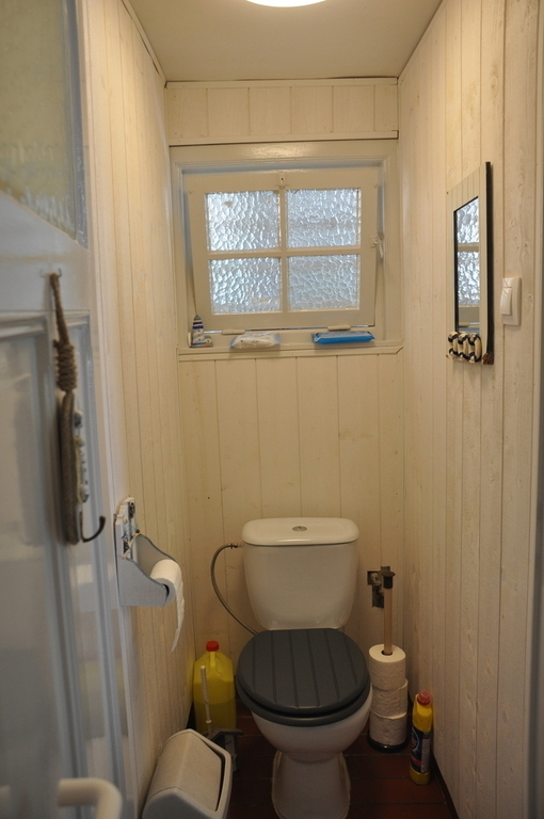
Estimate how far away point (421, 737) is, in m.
2.05
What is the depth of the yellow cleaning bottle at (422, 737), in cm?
208.2
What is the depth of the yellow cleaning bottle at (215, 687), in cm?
240.7
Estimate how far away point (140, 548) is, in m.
1.38
